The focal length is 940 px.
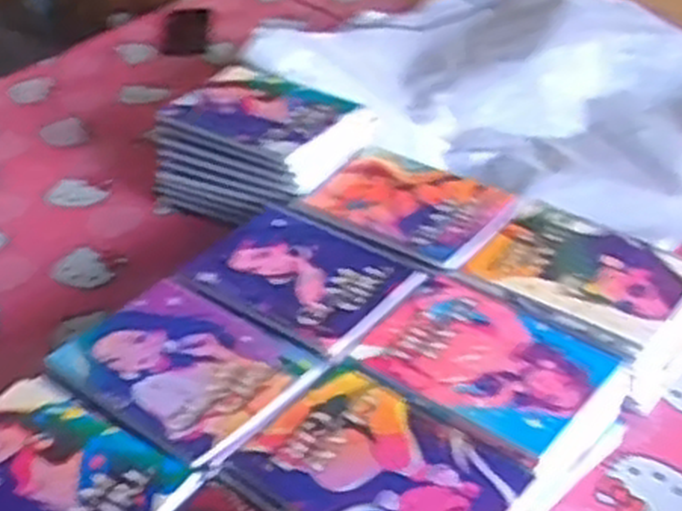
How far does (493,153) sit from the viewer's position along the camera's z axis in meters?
1.262

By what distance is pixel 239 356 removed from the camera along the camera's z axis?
0.842m

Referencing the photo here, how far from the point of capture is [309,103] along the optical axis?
1.137 metres

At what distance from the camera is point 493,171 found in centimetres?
120.1

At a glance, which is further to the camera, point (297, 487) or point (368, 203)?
point (368, 203)

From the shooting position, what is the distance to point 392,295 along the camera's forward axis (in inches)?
36.42

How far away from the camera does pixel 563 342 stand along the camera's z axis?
86.9 cm

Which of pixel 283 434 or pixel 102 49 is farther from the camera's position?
pixel 102 49

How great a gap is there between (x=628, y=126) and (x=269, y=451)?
80.5cm

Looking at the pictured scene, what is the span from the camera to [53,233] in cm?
116.4

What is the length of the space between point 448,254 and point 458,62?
516 mm

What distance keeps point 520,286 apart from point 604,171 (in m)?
0.336

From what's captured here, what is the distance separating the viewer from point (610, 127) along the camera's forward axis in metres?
1.347

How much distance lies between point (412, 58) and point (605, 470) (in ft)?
2.558

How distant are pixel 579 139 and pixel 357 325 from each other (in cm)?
60.0

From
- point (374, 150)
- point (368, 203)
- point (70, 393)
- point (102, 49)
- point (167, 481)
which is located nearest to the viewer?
point (167, 481)

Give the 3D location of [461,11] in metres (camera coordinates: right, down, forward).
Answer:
(0.198, -0.401, 1.570)

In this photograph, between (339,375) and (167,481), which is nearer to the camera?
(167,481)

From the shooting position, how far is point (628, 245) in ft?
3.235

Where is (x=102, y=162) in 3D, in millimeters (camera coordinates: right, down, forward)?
(-322, -125, 1258)

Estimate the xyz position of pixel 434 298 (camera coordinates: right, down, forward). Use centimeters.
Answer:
(9.1, 4.2, 92.1)

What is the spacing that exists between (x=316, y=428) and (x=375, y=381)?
0.077 m

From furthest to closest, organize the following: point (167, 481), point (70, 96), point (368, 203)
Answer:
point (70, 96) → point (368, 203) → point (167, 481)
